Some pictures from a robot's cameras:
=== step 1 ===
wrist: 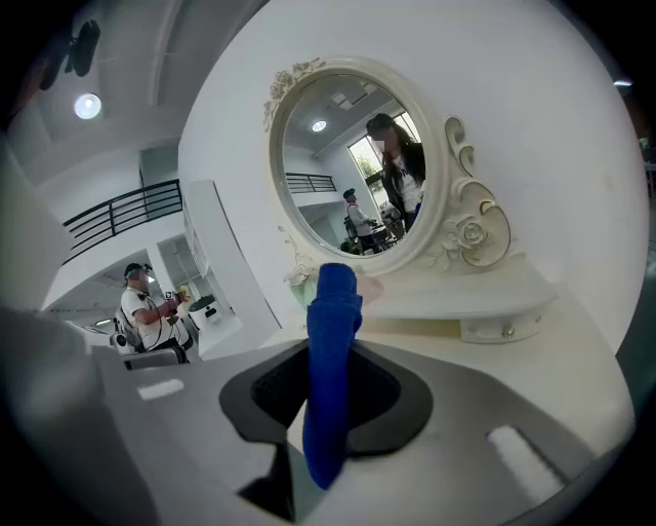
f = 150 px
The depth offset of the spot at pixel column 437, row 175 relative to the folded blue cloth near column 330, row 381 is 16.8 centimetres.
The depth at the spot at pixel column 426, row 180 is 27.1 centimetres.
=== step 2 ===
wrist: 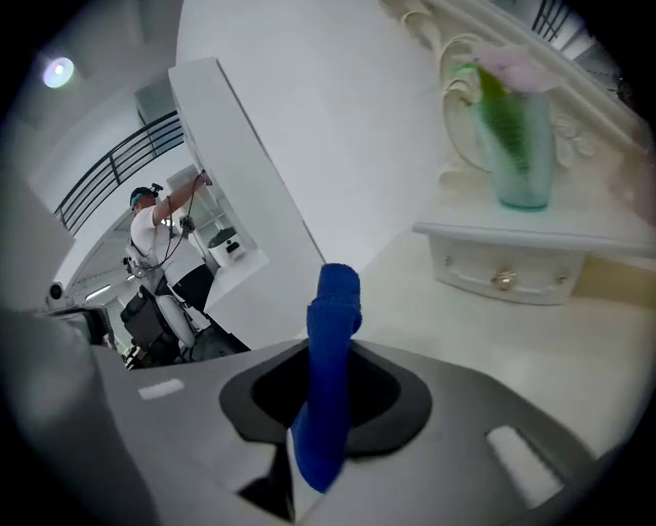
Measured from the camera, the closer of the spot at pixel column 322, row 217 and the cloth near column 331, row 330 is the cloth near column 331, row 330.
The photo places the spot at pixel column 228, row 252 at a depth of 173.3 centimetres.
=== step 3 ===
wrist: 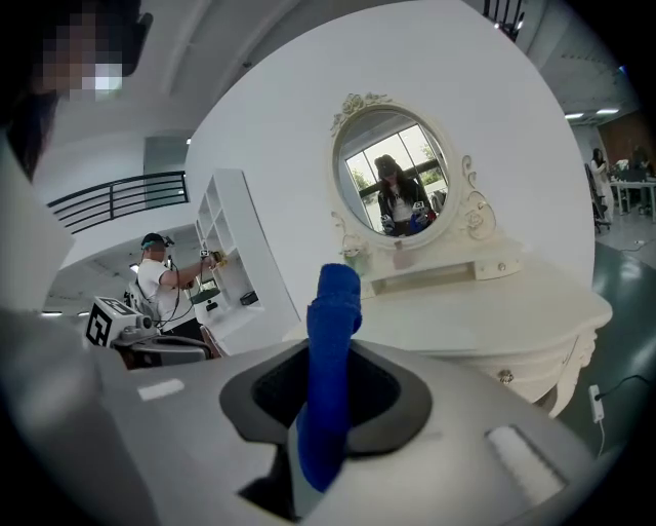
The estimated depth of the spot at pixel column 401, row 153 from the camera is 51.7 centimetres.
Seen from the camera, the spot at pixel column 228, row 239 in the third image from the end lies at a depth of 104.4 centimetres.
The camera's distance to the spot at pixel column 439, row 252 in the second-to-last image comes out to 15.2 centimetres.
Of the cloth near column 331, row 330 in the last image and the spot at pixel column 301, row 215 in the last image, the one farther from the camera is the spot at pixel column 301, row 215 in the last image.
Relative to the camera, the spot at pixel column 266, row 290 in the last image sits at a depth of 109.9 centimetres.
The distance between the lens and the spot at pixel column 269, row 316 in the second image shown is 72.0 centimetres.
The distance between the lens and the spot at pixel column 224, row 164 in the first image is 78.3 centimetres.
